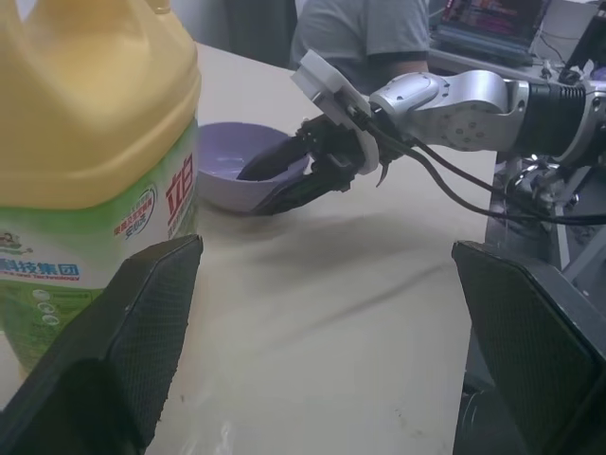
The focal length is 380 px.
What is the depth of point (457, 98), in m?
0.300
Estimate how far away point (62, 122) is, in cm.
10.1
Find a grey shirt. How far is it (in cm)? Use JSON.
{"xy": [347, 32], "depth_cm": 87.1}
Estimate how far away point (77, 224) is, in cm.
12.4
